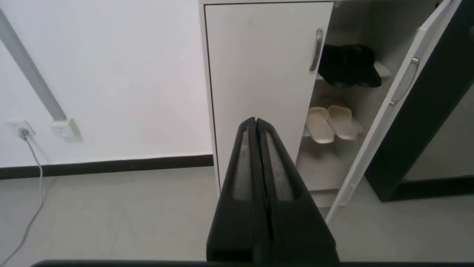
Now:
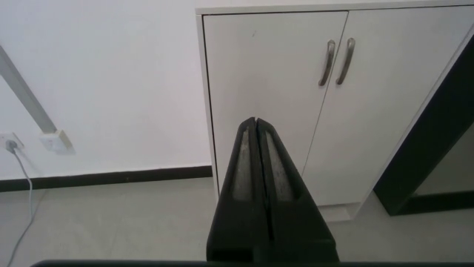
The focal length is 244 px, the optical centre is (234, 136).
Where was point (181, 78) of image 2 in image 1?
[183, 69]
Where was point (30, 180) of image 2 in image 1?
[41, 167]
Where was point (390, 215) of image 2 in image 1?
[382, 201]
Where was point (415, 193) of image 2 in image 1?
[405, 178]
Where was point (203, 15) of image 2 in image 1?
[205, 5]
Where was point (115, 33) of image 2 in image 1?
[124, 26]
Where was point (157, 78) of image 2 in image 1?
[161, 68]
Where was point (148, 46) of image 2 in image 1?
[154, 38]
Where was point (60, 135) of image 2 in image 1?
[69, 123]
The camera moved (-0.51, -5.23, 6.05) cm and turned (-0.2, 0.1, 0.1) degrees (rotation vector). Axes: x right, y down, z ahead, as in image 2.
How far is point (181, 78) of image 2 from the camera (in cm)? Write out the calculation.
In image 1: (183, 69)
Lens distortion: small
With the camera's turn undone = (183, 69) rotated by (0.2, -0.1, -0.1) degrees = (182, 68)
Shift in y = 68 - 78 = -10 px
Pixels from centre = 68 - 136 = -68 px
Depth = (focal length * move down - pixels from centre * move ahead) / shift = (244 * (-5.23) - (-68) * 6.05) / (-10) = (-1276.12 - (-411.4)) / (-10) = -864.72 / (-10) = 86.5 cm
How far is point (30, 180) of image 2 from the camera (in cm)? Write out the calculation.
In image 1: (41, 167)
Lens distortion: small
With the camera's turn undone = (41, 167) rotated by (0.2, -0.1, -0.1) degrees = (40, 167)
Shift in y = 167 - 180 = -13 px
Pixels from centre = 167 - 136 = 31 px
Depth = (focal length * move down - pixels from centre * move ahead) / shift = (244 * (-5.23) - 31 * 6.05) / (-13) = (-1276.12 - 187.55) / (-13) = -1463.67 / (-13) = 112.6 cm
